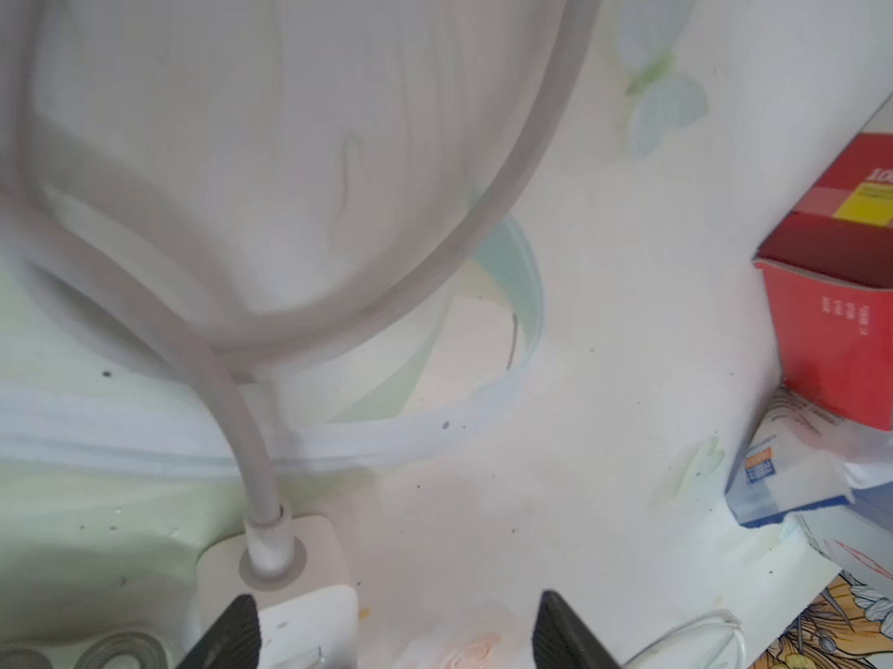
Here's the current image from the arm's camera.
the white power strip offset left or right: left: 24mm
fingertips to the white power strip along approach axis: 14mm
